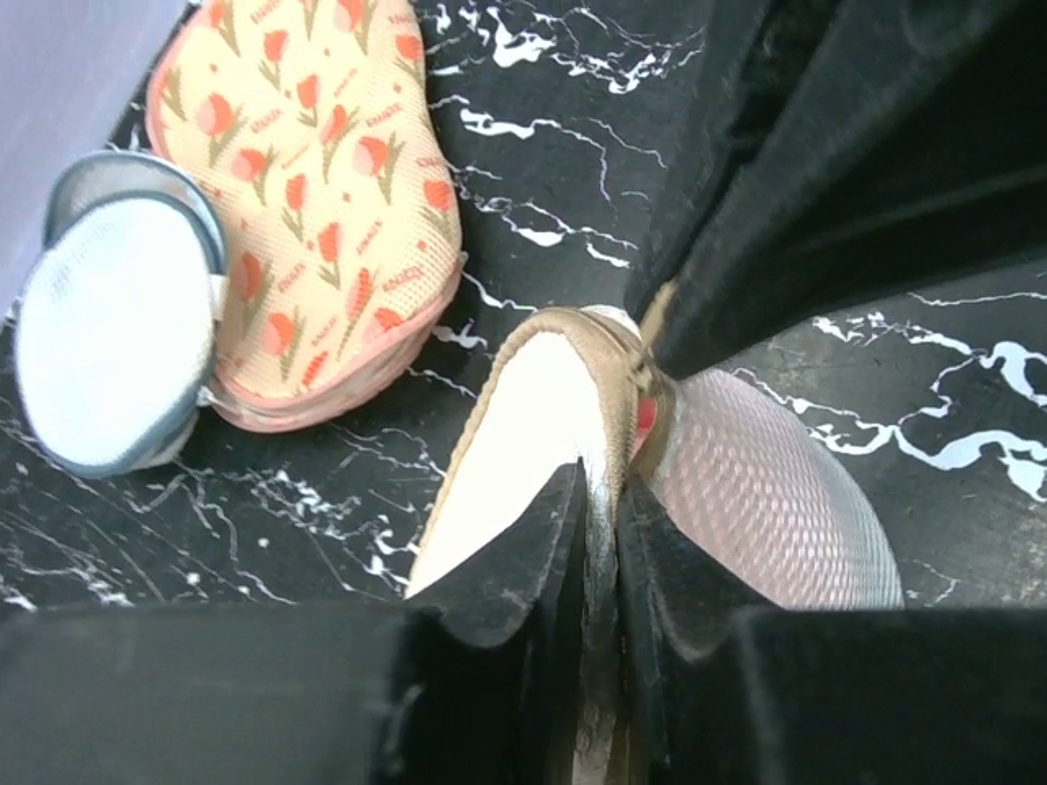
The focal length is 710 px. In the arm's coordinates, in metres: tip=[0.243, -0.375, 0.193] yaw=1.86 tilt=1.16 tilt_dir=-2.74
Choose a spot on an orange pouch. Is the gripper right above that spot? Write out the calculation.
Orange pouch: at (288, 115)
Spot straight below the gripper: (707, 549)
Error right in the picture: about -0.249 m
Error up in the picture: about 0.265 m
Picture right, in the arm's axes = (cos(yaw), sin(yaw)) = (cos(1.86), sin(1.86)) = (-0.285, 0.958)
Picture up, in the arm's axes = (-sin(yaw), cos(yaw)) = (-0.958, -0.285)
Move = error right * picture right + error up * picture up = -0.249 * (-0.285, 0.958) + 0.265 * (-0.958, -0.285) = (-0.183, -0.314) m
Target = tip + move = (0.243, -0.375) + (-0.183, -0.314) = (0.060, -0.689) m
Length of the move = sqrt((-0.183)^2 + (-0.314)^2) = 0.363 m
Lined up (within 0.02 m)? 0.363 >= 0.02, so no
